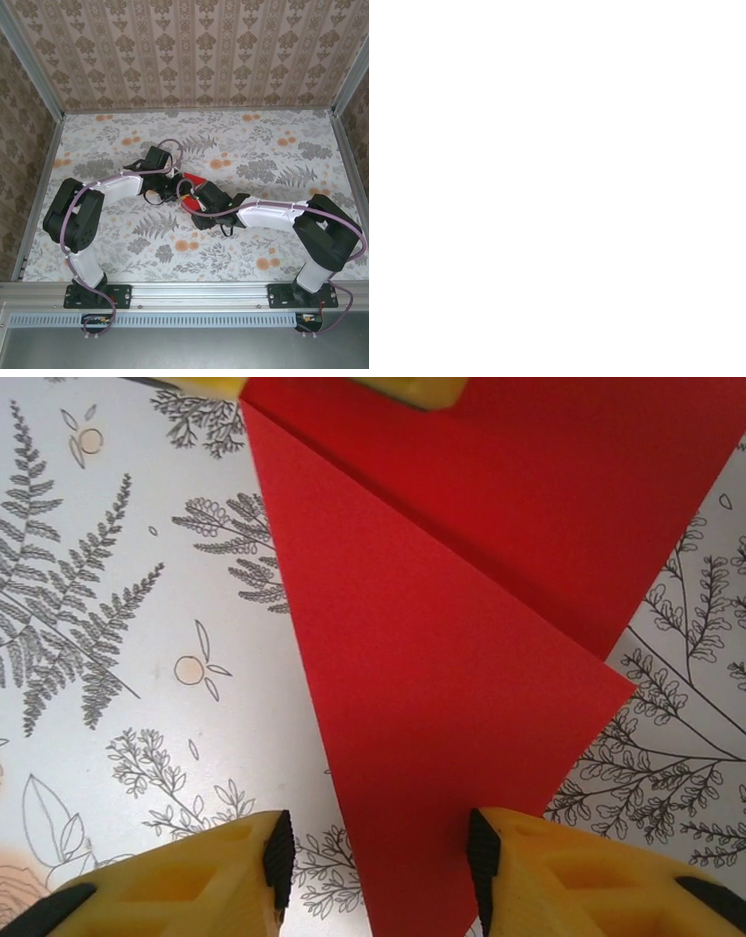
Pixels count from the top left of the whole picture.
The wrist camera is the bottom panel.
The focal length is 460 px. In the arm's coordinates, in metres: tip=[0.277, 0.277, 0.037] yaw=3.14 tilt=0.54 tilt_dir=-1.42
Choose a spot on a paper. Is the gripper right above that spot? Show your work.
Paper: pixel (443, 680)
Where the gripper would land: (386, 815)
Gap right in the picture ~ 0.014 m
Gap up in the picture ~ 0.030 m
Picture right, in the arm's axes = (cos(yaw), sin(yaw)) = (cos(3.14), sin(3.14)) = (-1.000, 0.002)
Picture up, in the arm's axes = (-sin(yaw), cos(yaw)) = (-0.002, -1.000)
Move = gap right * picture right + gap up * picture up = 0.014 * (-1.000, 0.002) + 0.030 * (-0.002, -1.000) = (-0.014, -0.030) m
Target = tip + move = (0.277, 0.277) + (-0.014, -0.030) = (0.263, 0.247) m
Distance to move = sqrt((-0.014)**2 + (-0.030)**2) = 0.033 m
Lined up (within 0.02 m)? 0.033 >= 0.02, so no
